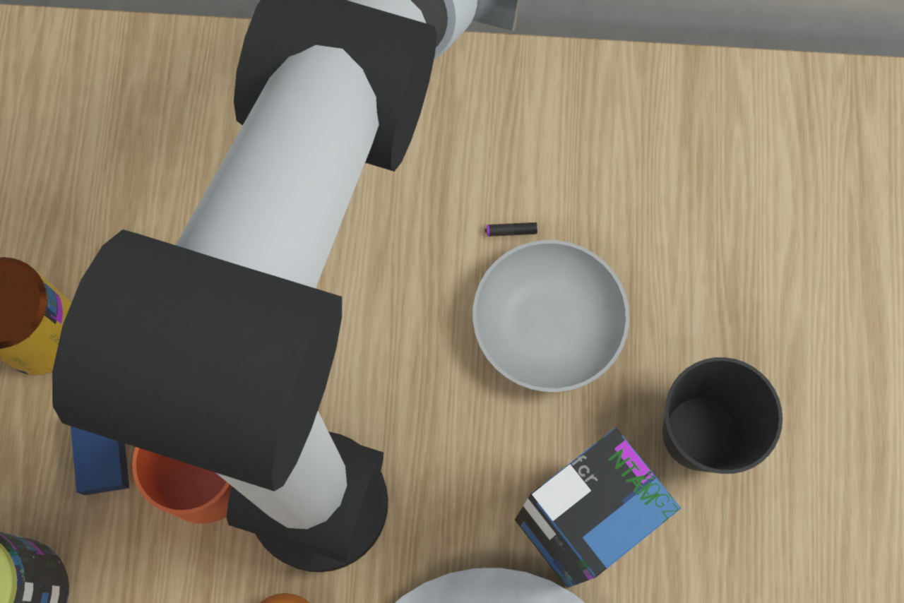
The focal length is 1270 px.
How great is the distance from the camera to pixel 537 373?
3.527 ft

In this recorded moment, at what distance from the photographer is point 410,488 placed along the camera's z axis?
106.0 cm

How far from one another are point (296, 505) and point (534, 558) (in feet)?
1.058

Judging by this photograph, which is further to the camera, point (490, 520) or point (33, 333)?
point (490, 520)

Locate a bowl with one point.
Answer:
(551,315)

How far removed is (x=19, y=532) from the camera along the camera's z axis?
104.9 centimetres

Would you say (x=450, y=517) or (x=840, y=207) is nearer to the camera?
(x=450, y=517)

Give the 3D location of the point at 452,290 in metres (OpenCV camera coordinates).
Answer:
(0.000, -0.009, 1.103)

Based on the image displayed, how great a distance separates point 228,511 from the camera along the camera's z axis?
918mm

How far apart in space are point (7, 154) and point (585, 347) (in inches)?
21.22

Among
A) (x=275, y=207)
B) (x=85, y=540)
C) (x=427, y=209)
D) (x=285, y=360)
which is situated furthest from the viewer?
(x=427, y=209)

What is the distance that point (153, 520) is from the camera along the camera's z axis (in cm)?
105.2

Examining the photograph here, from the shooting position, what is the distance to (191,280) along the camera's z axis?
50.2 cm

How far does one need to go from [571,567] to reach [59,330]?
451mm

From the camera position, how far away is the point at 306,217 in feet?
1.899

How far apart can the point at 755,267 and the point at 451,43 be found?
41.1cm

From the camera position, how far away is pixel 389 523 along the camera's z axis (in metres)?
1.052

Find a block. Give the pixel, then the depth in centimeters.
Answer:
(98, 463), 103.9 centimeters

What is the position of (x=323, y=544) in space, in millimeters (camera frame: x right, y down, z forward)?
(-93, 175, 915)
